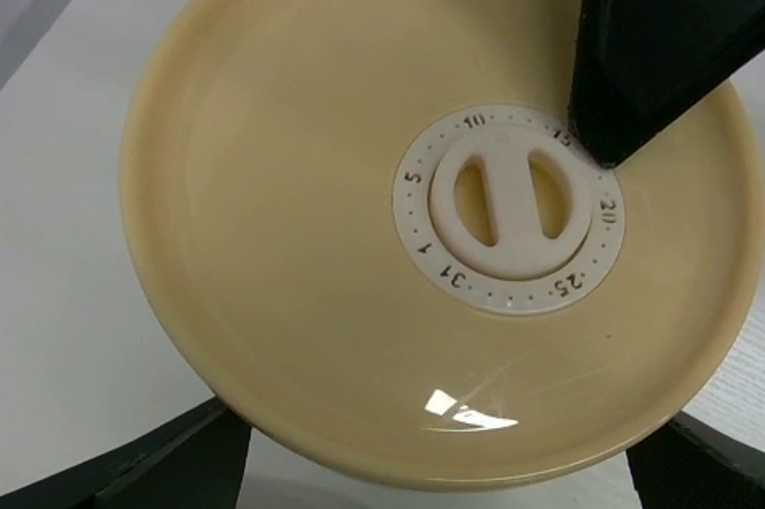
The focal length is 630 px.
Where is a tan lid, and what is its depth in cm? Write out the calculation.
Location: (309, 73)
Edge pixels: (123, 213), (764, 213)
Size in pixels = 764 − 123 = 641 px
True size ≈ 10.7 cm
Depth = focal length × true size ÷ size in pixels = 630 × 10.7 ÷ 641 = 10.5 cm
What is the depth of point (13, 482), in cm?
25.4
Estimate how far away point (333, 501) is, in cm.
24.5
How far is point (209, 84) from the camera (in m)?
0.112
